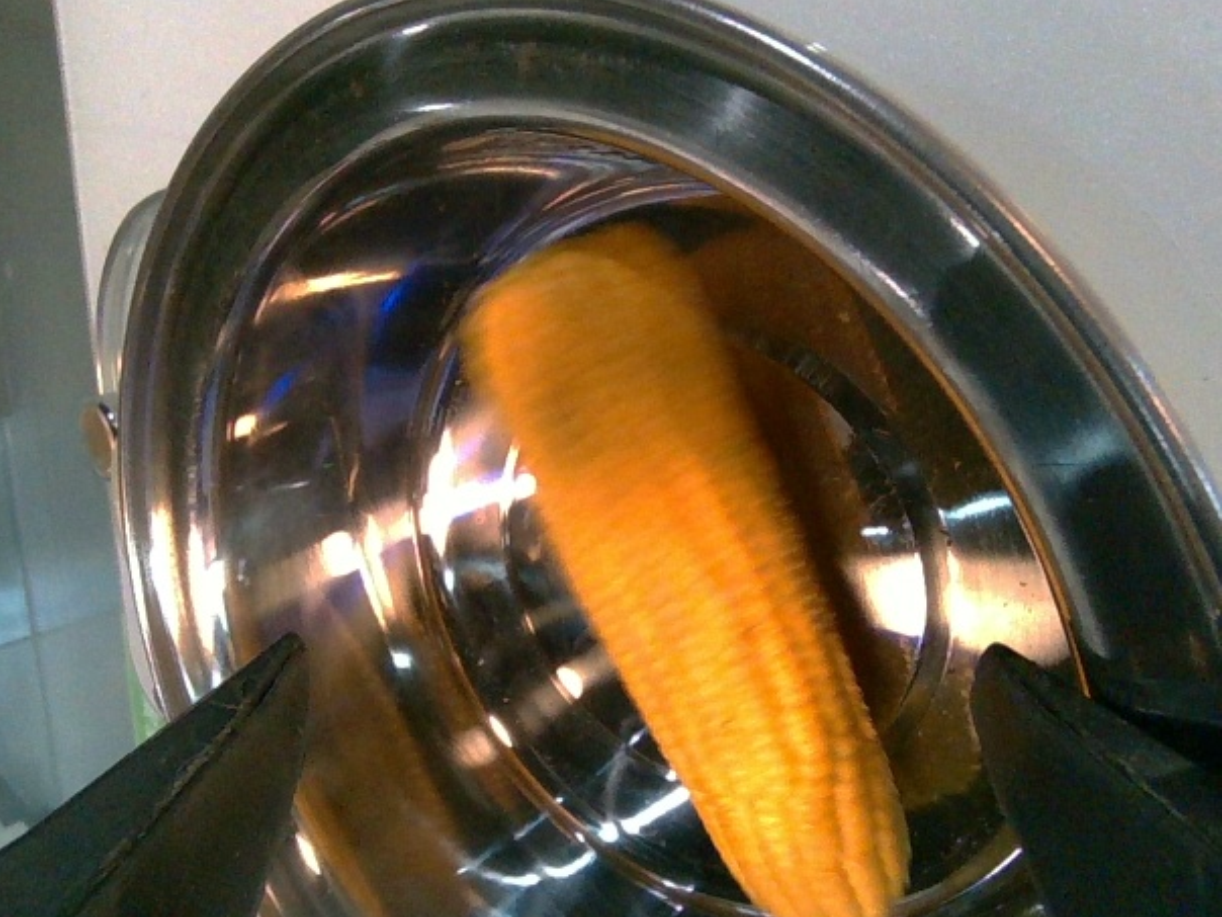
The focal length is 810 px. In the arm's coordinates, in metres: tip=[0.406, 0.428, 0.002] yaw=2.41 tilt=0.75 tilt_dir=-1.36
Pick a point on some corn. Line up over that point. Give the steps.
Corn: pixel (696, 602)
Spot straight below the gripper: (875, 554)
Gap right in the image: about -0.019 m
Gap up in the image: about -0.005 m
Image right, in the arm's axes = (cos(yaw), sin(yaw)) = (cos(2.41), sin(2.41)) = (-0.744, 0.668)
Image up, in the arm's axes = (-sin(yaw), cos(yaw)) = (-0.668, -0.744)
Move = gap right * image right + gap up * image up = -0.019 * (-0.744, 0.668) + (-0.005) * (-0.668, -0.744) = (0.017, -0.009) m
New position = tip + move = (0.406, 0.428) + (0.017, -0.009) = (0.423, 0.419) m
Distance to move = sqrt(0.017^2 + (-0.009)^2) = 0.019 m
Lined up already (within 0.02 m)? 0.019 < 0.02, so yes
